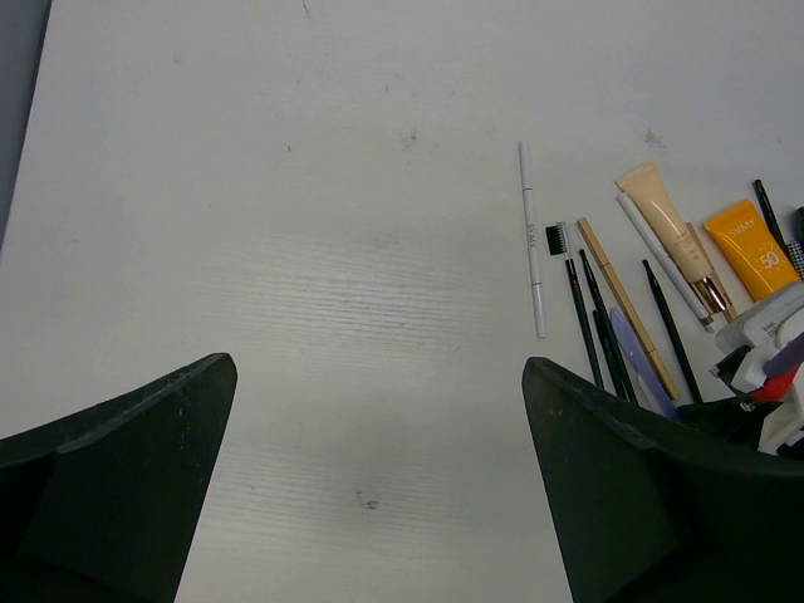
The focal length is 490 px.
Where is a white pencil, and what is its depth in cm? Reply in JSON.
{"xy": [523, 145], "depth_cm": 38.0}
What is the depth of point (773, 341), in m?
0.206
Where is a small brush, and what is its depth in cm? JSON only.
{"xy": [557, 233], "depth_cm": 37.4}
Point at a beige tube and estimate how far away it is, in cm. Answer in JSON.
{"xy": [643, 185], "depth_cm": 37.5}
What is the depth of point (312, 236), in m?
0.364
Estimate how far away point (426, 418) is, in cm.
35.3
